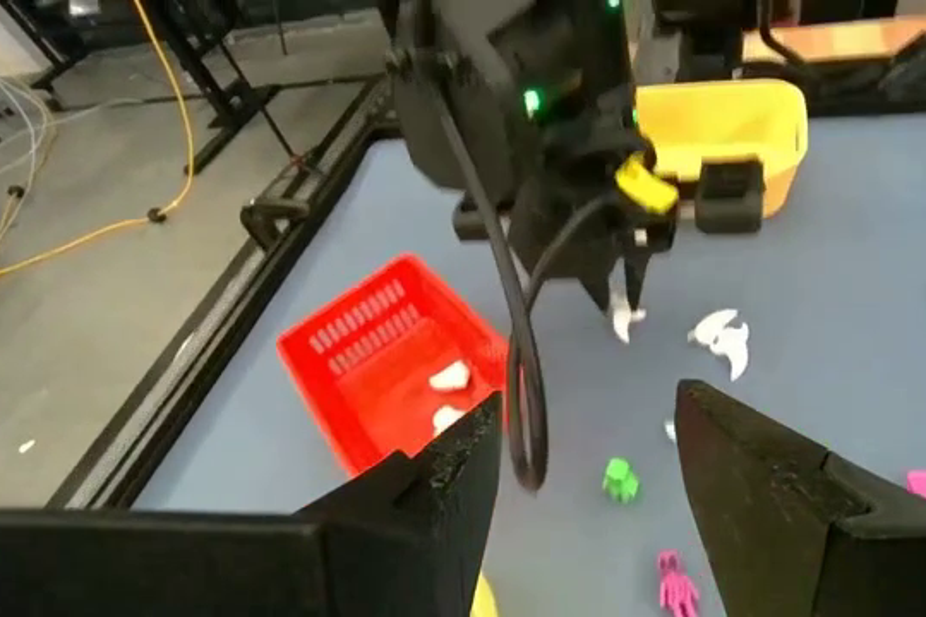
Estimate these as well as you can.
**Report the horizontal and vertical correction that brings the gripper in line with the yellow bin near (712, 120). Report lengths in centimeters.**
right by 14.5, up by 5.0

**Forward distance along the gripper's pointing direction, fingertips to the yellow bin near (712, 120), in centimeters? Just the number.**
40.2

